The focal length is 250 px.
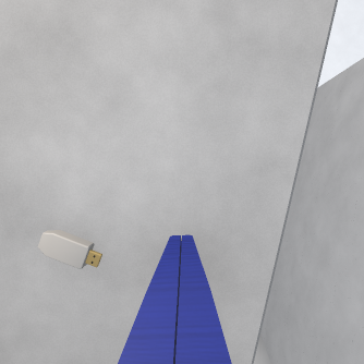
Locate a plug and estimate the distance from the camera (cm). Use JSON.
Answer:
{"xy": [69, 249], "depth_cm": 14.0}

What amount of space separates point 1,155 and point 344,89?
49.8 cm

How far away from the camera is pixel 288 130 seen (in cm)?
13.2

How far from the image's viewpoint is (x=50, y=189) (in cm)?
14.6

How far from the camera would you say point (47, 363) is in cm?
15.5

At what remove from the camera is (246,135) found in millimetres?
134

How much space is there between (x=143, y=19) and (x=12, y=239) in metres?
0.143

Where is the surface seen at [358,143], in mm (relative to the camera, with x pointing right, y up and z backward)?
(264, 58, -348)

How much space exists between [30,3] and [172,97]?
0.090 metres

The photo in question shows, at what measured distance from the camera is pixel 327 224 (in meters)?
0.391

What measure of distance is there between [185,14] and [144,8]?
0.022 meters

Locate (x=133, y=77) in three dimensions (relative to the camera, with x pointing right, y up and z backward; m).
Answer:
(-0.026, 0.057, -0.137)

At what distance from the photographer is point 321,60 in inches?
5.03

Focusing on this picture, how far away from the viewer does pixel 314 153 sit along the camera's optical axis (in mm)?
490

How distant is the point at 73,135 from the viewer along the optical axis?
0.143m
